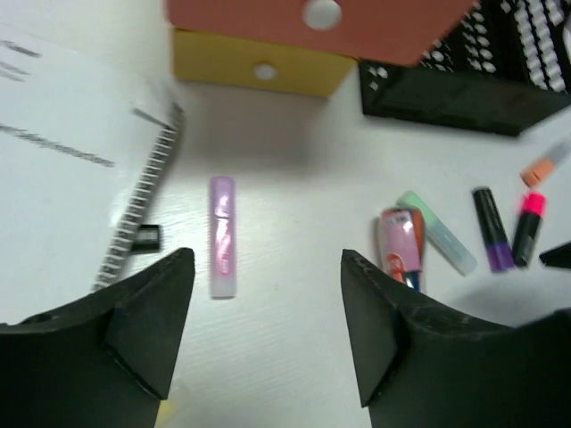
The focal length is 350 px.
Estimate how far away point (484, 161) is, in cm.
46.8
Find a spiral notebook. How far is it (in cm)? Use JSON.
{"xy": [72, 178], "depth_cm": 29.7}
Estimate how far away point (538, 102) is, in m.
0.42
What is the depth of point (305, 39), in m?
0.23
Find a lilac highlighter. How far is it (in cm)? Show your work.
Pixel: (221, 234)
Opposite edges: (222, 176), (223, 298)
Size in the image = √((223 - 222)² + (298 - 176)²) = 122 px
Actual size ≈ 11.8 cm
Distance = focal length · actual size / size in the image = 350 · 11.8 / 122 = 33.9 cm
